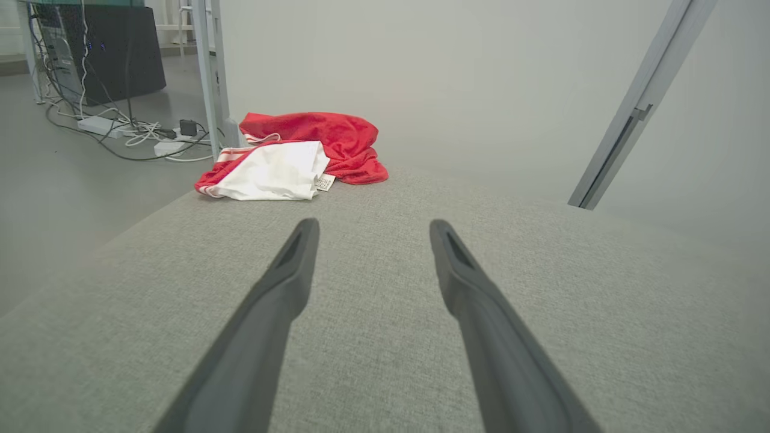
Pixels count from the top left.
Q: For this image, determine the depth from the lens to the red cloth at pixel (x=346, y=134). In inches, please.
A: From the lens, the red cloth at pixel (x=346, y=134) is about 17.7 in away.
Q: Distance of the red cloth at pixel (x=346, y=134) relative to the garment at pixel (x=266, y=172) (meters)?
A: Taking depth into account, the garment at pixel (x=266, y=172) and the red cloth at pixel (x=346, y=134) are 0.144 m apart.
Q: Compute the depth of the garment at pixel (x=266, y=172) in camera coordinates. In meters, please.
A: The depth of the garment at pixel (x=266, y=172) is 0.356 m.
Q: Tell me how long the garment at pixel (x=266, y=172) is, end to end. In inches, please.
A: Taking its longest dimension, the garment at pixel (x=266, y=172) measures about 5.7 in.
